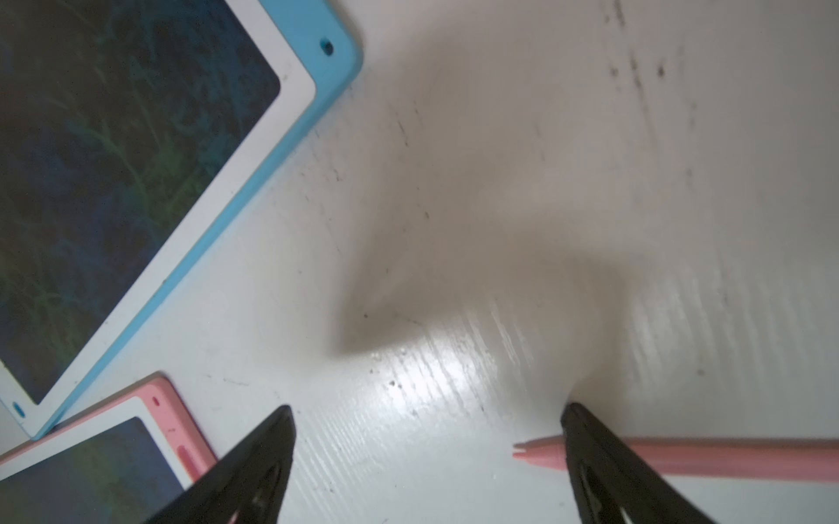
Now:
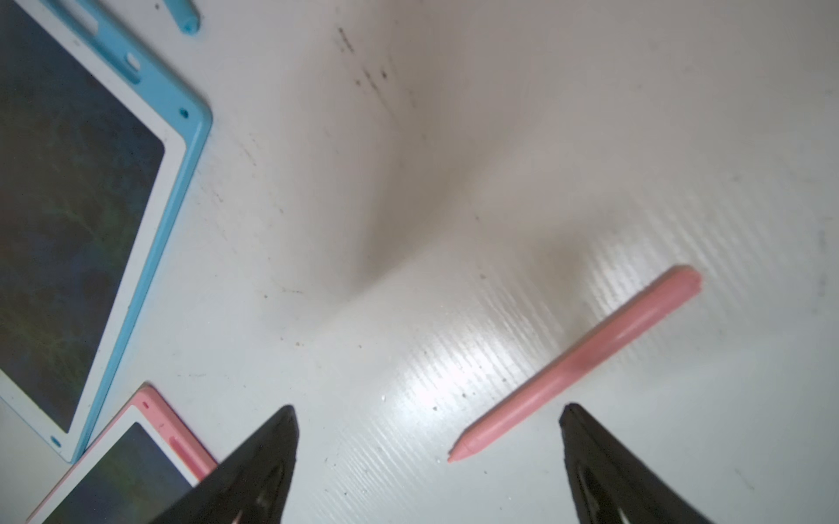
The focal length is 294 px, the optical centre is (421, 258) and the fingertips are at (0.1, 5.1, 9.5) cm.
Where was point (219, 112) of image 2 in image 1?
[375, 57]
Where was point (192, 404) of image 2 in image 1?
[218, 413]
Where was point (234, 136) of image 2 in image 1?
[387, 98]
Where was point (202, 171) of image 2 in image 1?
[321, 133]
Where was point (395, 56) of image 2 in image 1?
[688, 50]
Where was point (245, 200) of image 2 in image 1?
[376, 187]
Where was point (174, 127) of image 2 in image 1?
[303, 63]
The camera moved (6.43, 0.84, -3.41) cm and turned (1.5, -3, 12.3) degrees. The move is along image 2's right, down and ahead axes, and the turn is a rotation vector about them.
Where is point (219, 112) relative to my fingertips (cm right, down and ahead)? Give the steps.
In image 1: (375, 57)
Lens distortion: small
Without the rotation = (375, 57) rotated by (-1.5, 3, -12.3) degrees = (351, 82)
Parallax in x = 351 - 219 = 132 px
Pixels from centre = 351 - 421 = -70 px
Depth = (focal length * move right - pixels from centre * move ahead) / parallax = (294 * 6.43 - (-70) * (-3.41)) / 132 = (1890.42 - 238.7) / 132 = 1651.72 / 132 = 12.5 cm
Right of the camera: about -8.6 cm
Down from the camera: about -5.8 cm
From the fingertips = (right, down, depth) - fingertips = (-8.6, -5.8, 12.5) - (0.1, 5.1, 9.5) = (-8.7, -10.9, 3.0) cm
Between the fingers? no
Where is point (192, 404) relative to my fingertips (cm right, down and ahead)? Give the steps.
In image 1: (218, 413)
Lens distortion: small
Without the rotation = (218, 413) rotated by (-1.5, 3, -12.3) degrees = (274, 456)
Parallax in x = 274 - 192 = 82 px
Pixels from centre = 274 - 421 = -147 px
Depth = (focal length * move right - pixels from centre * move ahead) / parallax = (294 * 6.43 - (-147) * (-3.41)) / 82 = (1890.42 - 501.27) / 82 = 1389.15 / 82 = 16.9 cm
Right of the camera: about -13.2 cm
Down from the camera: about 7.9 cm
From the fingertips = (right, down, depth) - fingertips = (-13.2, 7.9, 16.9) - (0.1, 5.1, 9.5) = (-13.3, 2.8, 7.4) cm
Between the fingers? no
